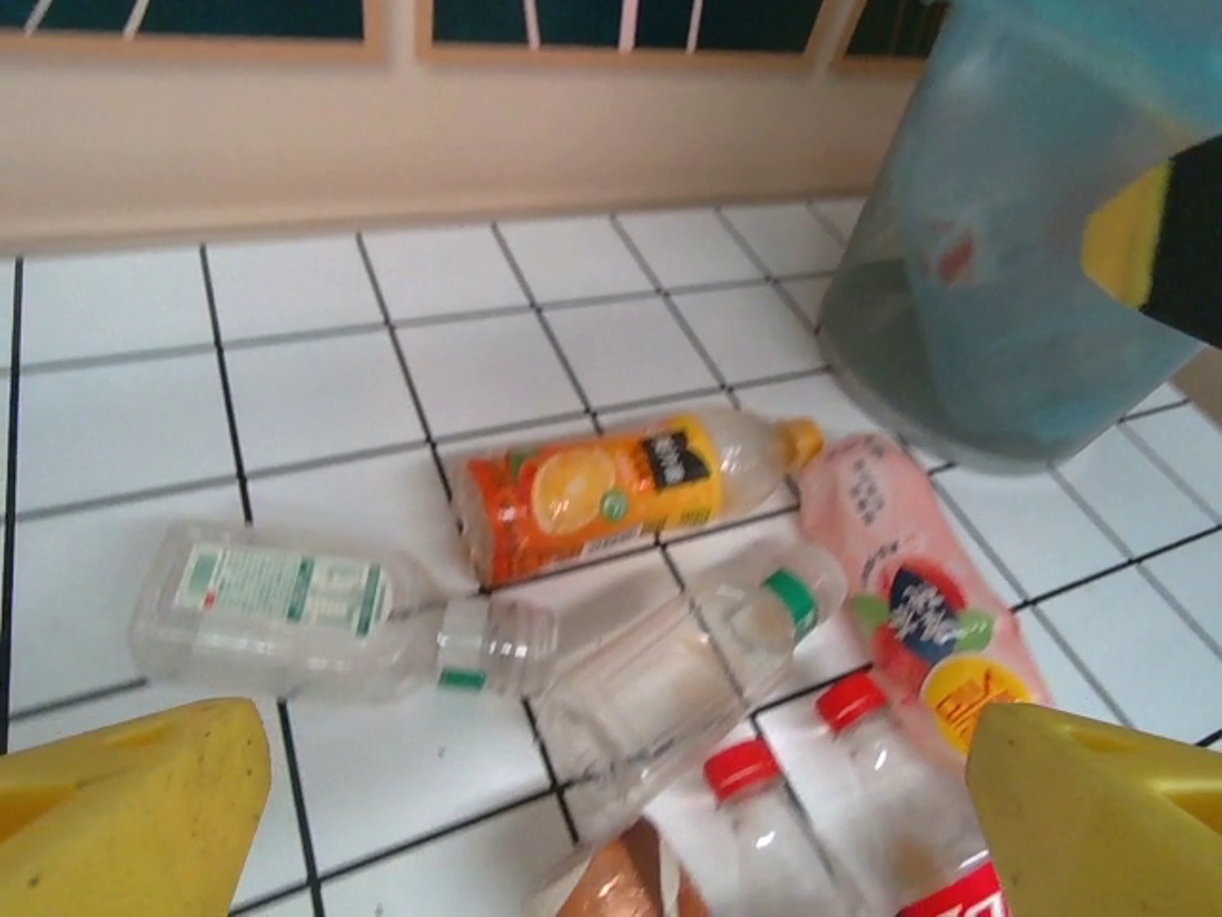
Question: Suppose a straight sweep across the picture passes the orange-label bottle at pixel [562, 501] and then the pink bottle at pixel [940, 635]. Does it end on the right or left side?
A) right
B) left
Answer: A)

Question: If you widened the canvas to add room next to the pink bottle at pixel [940, 635] on the side away from the orange-label bottle at pixel [562, 501], which edge would you extend, left or right?
A) right
B) left
Answer: A)

